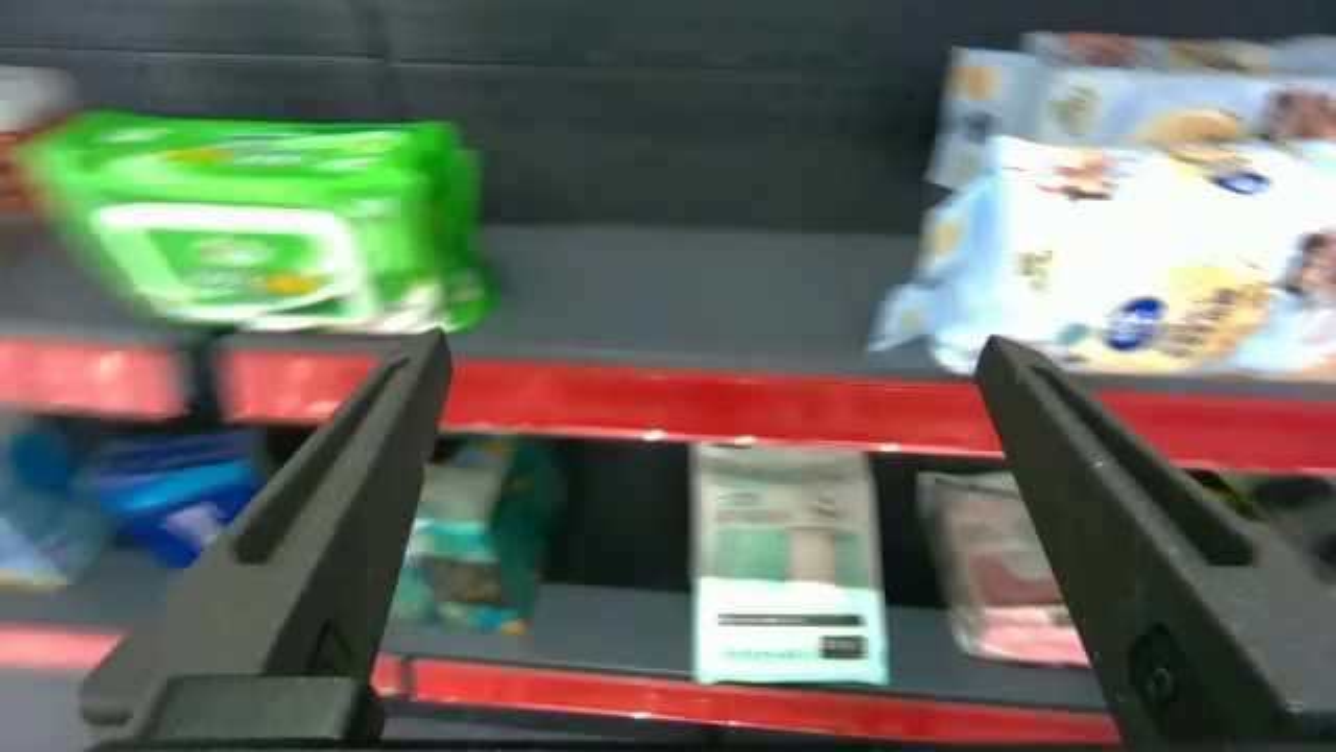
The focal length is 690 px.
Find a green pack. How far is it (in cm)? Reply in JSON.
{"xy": [274, 199], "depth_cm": 32.5}
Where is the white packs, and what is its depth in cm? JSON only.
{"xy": [1138, 230], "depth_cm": 28.9}
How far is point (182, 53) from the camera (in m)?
0.58
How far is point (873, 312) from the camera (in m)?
0.40
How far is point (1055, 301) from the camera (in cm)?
31.0
